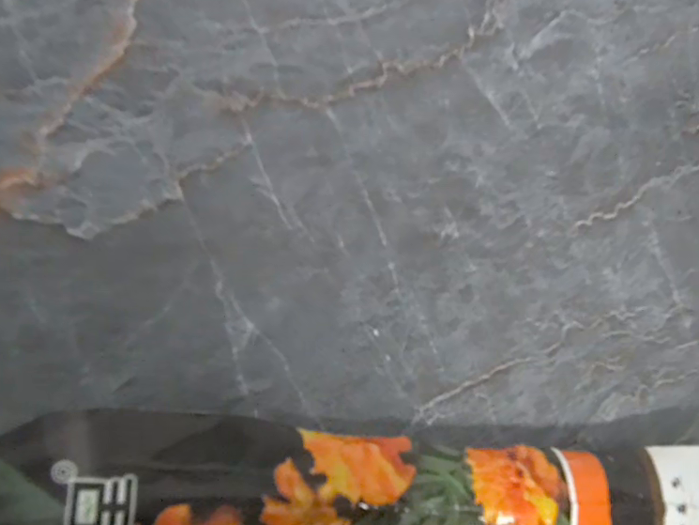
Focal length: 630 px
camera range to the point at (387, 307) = 12.3 cm
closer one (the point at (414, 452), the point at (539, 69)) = the point at (414, 452)
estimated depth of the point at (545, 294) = 14.3 cm
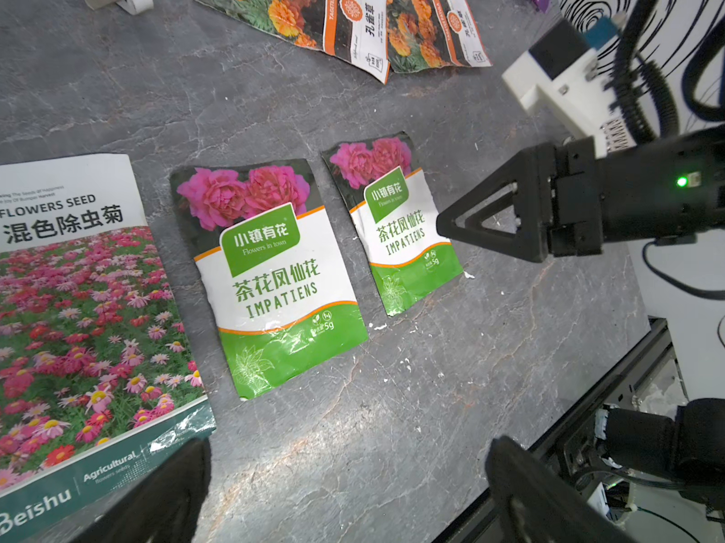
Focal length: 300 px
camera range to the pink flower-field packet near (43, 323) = 14.9 cm
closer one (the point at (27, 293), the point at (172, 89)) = the point at (27, 293)
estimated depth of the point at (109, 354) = 16.2 cm
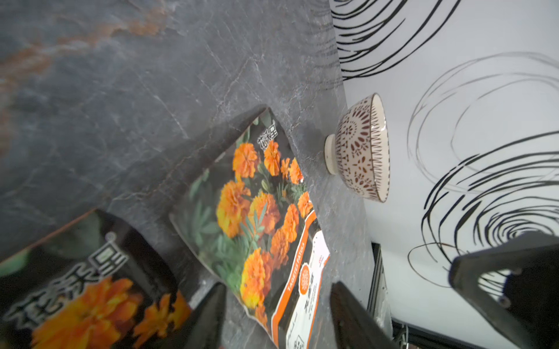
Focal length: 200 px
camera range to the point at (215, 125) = 11.4 cm
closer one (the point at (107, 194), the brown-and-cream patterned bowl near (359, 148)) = the point at (107, 194)
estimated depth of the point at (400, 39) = 30.3 cm
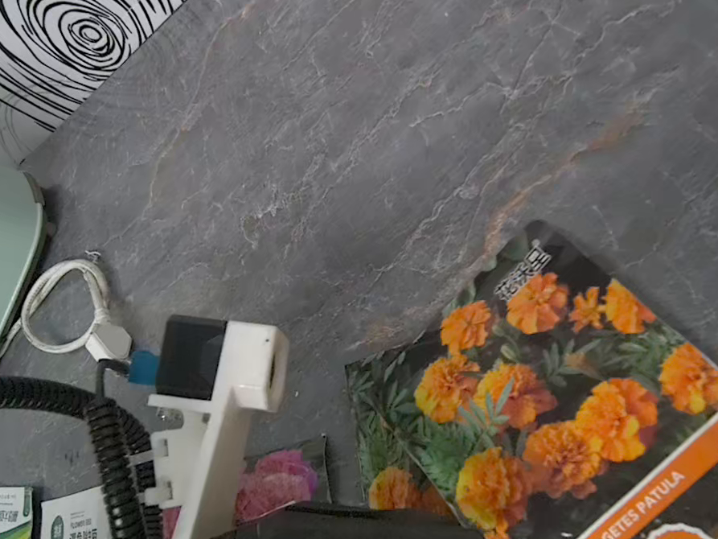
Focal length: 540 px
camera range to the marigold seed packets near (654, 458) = 19.5 cm
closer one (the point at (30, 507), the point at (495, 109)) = the point at (495, 109)
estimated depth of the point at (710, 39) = 22.3 cm
